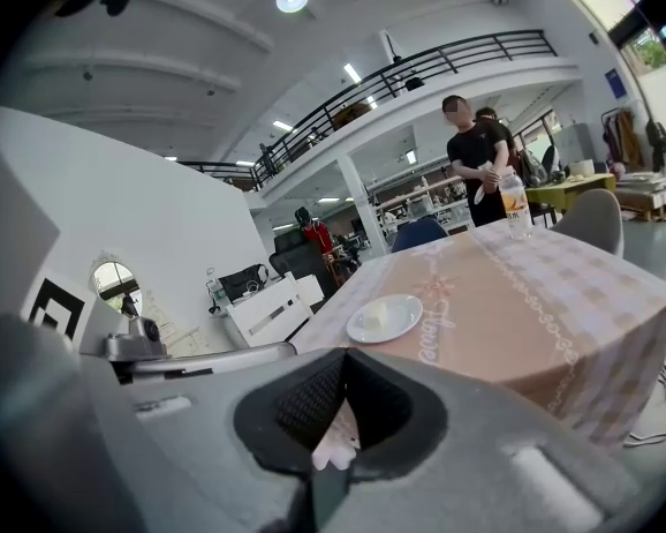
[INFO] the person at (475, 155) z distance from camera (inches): 29.8
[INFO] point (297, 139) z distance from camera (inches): 132.0
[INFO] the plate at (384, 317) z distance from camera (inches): 12.3
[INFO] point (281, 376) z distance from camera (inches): 2.7
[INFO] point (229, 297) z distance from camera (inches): 50.2
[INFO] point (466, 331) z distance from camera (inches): 7.4
